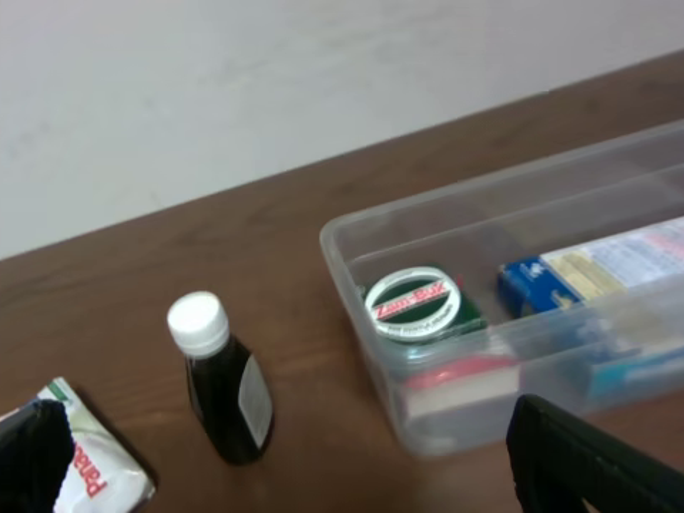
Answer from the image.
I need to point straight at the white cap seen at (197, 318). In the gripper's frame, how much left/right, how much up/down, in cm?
To line the gripper up with the white cap seen at (197, 318) in its own frame, it should move 4cm left and 6cm down.
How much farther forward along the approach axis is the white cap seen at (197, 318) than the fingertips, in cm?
That'd be 13cm.
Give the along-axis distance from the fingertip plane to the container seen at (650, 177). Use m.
0.25m in the pointing direction.
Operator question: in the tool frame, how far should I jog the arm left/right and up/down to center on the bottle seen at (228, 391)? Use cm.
The sideways and vertical offset from the gripper's axis to the bottle seen at (228, 391) is 3cm left and 11cm down.
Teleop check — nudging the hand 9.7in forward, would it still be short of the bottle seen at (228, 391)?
No.
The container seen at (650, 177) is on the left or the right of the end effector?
Right, as far as I can tell.
